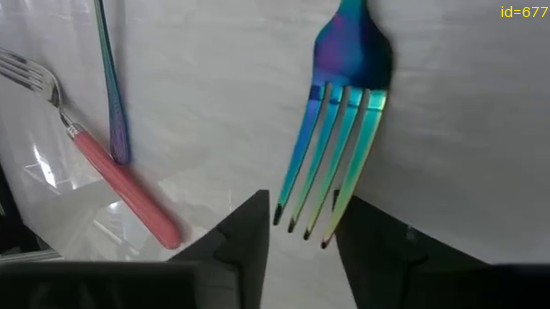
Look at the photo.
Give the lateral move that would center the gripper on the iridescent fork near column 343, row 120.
Maybe 0.011m to the right.
